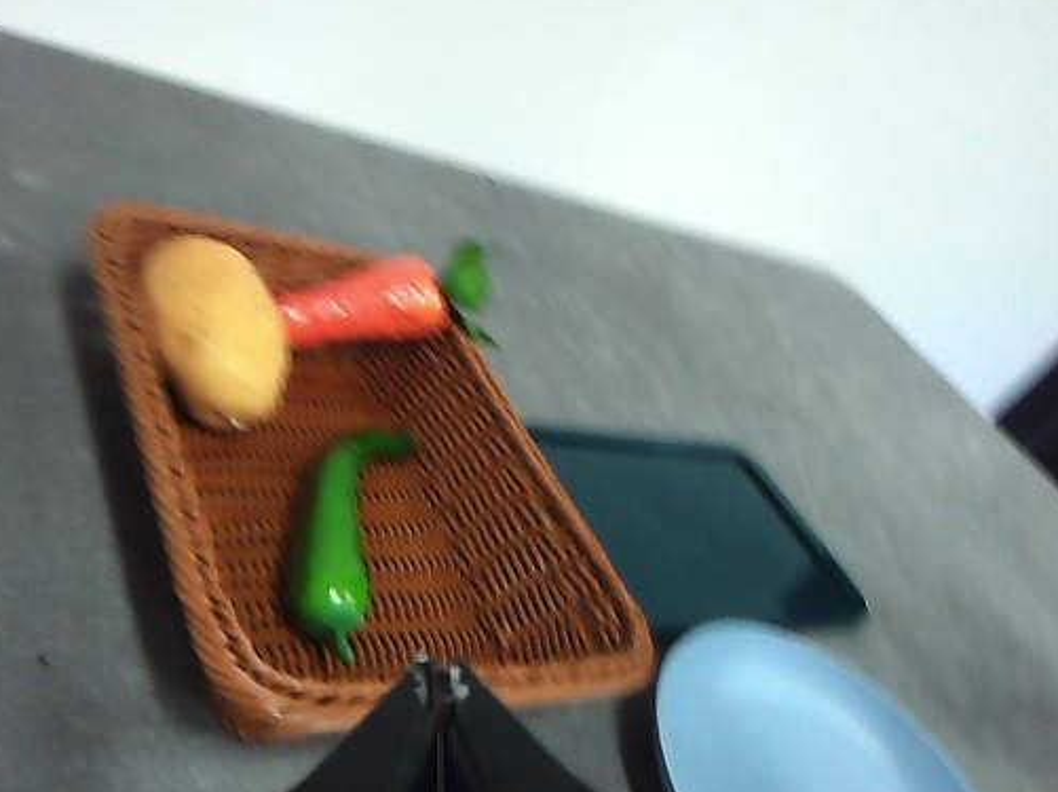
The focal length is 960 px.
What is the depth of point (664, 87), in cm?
87.2
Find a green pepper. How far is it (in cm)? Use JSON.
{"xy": [328, 571], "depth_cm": 37.1}
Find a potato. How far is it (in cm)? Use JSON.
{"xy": [220, 326], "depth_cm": 40.8}
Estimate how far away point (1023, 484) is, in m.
0.933
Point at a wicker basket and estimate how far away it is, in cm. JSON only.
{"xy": [493, 575], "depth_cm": 44.7}
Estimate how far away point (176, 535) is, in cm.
32.2
